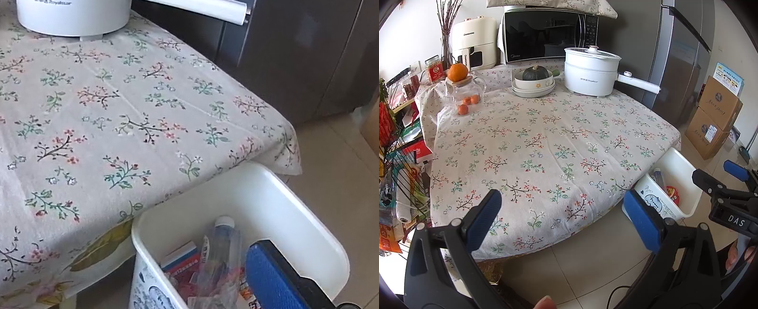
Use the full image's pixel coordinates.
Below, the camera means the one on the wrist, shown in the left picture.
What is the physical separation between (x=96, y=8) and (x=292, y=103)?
1.905 feet

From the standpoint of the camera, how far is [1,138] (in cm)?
32.0

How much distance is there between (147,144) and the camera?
0.365 metres

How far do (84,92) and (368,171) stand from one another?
36.80 inches

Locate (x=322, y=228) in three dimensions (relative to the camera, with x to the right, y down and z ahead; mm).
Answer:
(180, 95, 405)

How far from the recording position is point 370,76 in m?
1.059

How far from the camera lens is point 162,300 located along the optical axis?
0.351m

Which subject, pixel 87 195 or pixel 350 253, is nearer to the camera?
pixel 87 195

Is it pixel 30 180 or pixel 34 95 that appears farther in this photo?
pixel 34 95

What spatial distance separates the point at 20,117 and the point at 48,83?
0.083m

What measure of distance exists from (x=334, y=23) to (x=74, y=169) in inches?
28.50

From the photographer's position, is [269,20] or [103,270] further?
[269,20]

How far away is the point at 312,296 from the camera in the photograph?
8.3cm

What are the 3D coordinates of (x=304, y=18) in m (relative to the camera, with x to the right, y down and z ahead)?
(0.267, -0.288, 0.656)

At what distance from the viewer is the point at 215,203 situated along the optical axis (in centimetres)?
49.2

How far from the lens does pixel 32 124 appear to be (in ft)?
1.143

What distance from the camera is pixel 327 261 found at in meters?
0.399
